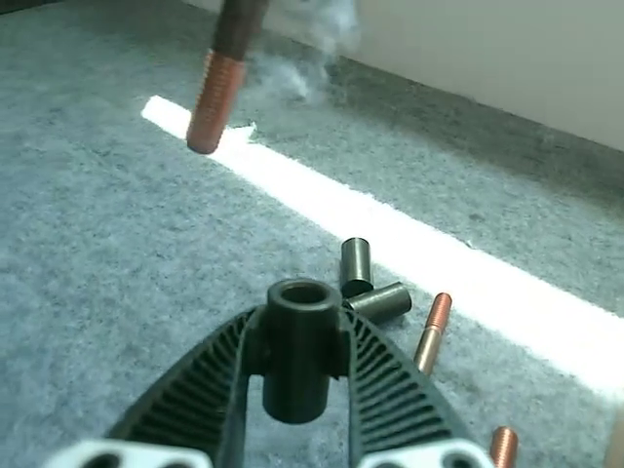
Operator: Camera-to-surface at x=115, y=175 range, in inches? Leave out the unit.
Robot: 12.3
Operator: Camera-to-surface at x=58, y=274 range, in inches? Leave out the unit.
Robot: 9.6
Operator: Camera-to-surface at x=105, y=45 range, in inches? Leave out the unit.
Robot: 18.8
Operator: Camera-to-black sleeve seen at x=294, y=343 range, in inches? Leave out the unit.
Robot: 4.4
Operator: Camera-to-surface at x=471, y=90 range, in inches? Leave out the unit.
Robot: 17.2
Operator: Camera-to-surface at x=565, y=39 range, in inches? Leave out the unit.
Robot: 14.5
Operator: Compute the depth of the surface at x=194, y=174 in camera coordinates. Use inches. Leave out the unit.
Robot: 12.6
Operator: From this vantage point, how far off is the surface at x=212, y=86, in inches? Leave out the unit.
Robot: 5.1
